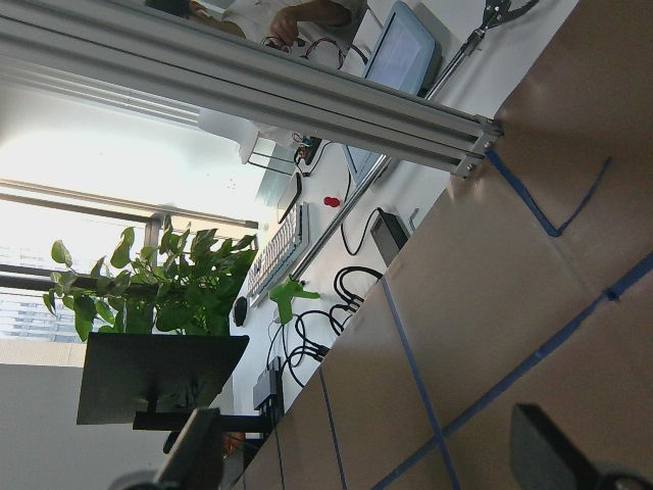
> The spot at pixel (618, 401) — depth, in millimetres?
Maybe 354 millimetres.
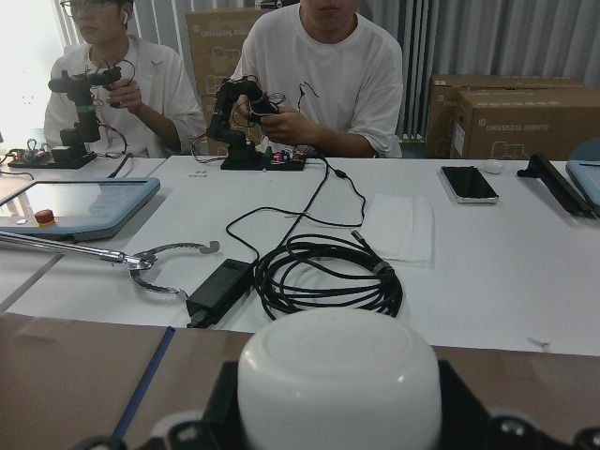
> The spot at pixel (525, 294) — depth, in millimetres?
Maybe 605 millimetres.
